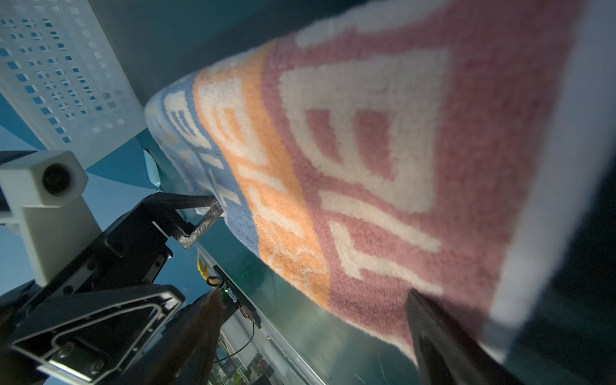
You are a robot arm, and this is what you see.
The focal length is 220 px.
closer to viewer point [68, 251] vs point [317, 274] - point [317, 274]
lens-to-point [486, 339] distance - 7.7 cm
point [171, 112] distance from viewpoint - 16.1 cm
point [316, 111] depth value - 7.2 cm
point [293, 111] z-depth - 7.8 cm
camera-to-point [83, 212] distance - 17.6 cm
Euclidean point [293, 111]–point [171, 112] - 12.9 cm
